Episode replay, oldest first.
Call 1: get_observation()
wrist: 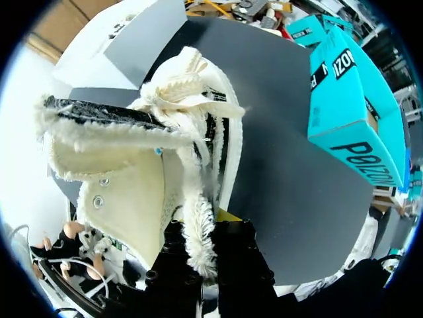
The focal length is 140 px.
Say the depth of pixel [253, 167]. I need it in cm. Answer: 24.2 centimetres
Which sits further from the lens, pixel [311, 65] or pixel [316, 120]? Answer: pixel [311, 65]
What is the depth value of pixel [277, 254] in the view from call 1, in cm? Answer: 22.7 centimetres
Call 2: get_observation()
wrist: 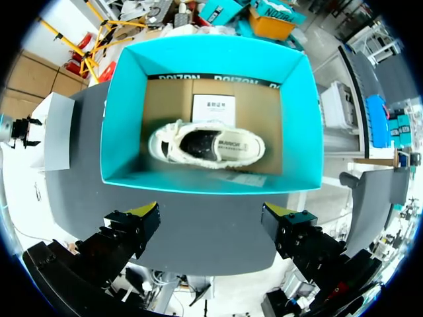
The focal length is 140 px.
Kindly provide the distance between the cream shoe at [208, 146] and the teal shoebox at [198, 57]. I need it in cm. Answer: 20.6 centimetres
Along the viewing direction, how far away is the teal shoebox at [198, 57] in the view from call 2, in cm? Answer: 25.6 centimetres
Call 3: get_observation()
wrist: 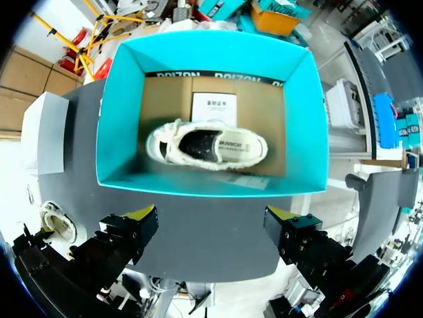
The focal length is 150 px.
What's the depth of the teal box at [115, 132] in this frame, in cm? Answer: 23.8 centimetres
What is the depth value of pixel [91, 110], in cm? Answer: 34.4 centimetres
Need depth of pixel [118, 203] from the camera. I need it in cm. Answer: 35.1 centimetres
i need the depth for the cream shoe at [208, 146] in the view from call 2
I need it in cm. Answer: 25.8 centimetres
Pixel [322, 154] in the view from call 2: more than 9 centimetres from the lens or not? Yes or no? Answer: yes
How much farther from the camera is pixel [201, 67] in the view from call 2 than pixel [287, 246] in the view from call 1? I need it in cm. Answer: 6.2 centimetres
